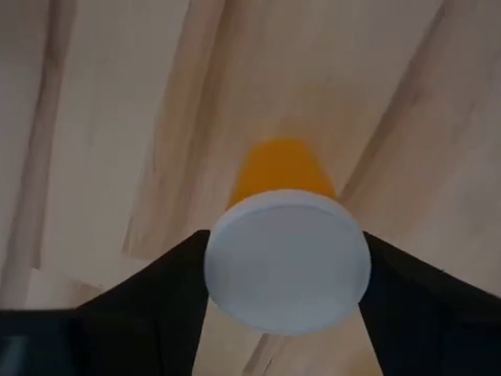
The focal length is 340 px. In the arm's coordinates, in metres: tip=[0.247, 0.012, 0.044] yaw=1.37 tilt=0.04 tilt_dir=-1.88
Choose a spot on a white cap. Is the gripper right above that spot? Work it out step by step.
White cap: at (287, 254)
Going straight down, the gripper lands at: (285, 250)
Error right in the picture ≈ 0.000 m
Error up in the picture ≈ 0.011 m
Picture right, in the arm's axes = (cos(yaw), sin(yaw)) = (cos(1.37), sin(1.37)) = (0.199, 0.980)
Picture up, in the arm's axes = (-sin(yaw), cos(yaw)) = (-0.980, 0.199)
Move = error right × picture right + error up × picture up = 0.000 × (0.199, 0.980) + 0.011 × (-0.980, 0.199) = (-0.011, 0.002) m
Target = tip + move = (0.247, 0.012) + (-0.011, 0.002) = (0.236, 0.014) m
Length of the move = √((-0.011)² + 0.002²) = 0.011 m
Lined up (within 0.02 m)? 0.011 < 0.02, so yes
